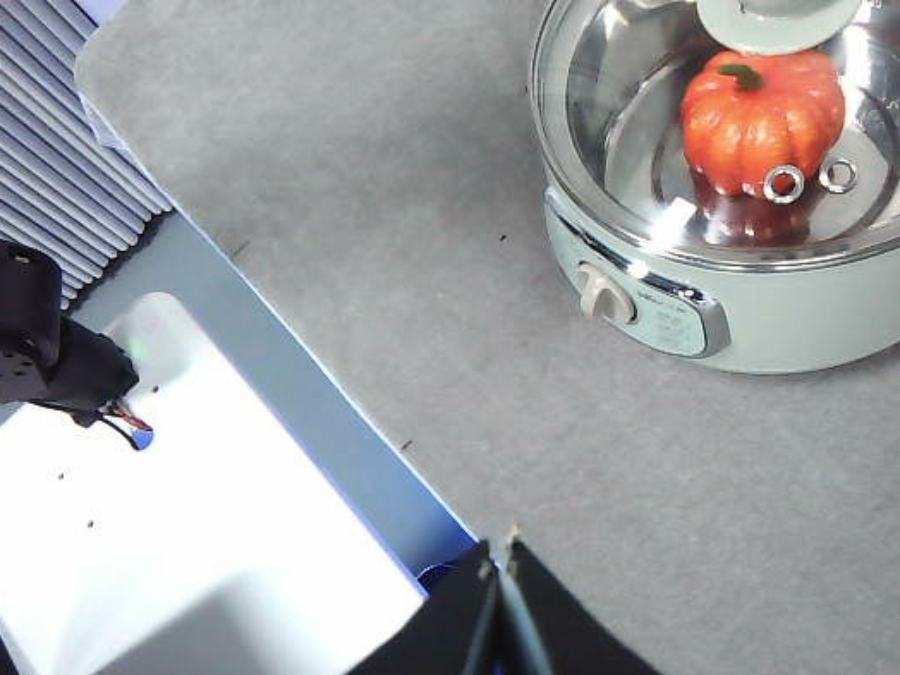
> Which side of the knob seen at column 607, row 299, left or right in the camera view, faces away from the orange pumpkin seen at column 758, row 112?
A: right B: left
B
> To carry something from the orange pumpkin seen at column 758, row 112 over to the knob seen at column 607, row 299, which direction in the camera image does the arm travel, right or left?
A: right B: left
B
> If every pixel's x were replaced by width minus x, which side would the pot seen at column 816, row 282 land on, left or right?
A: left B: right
A
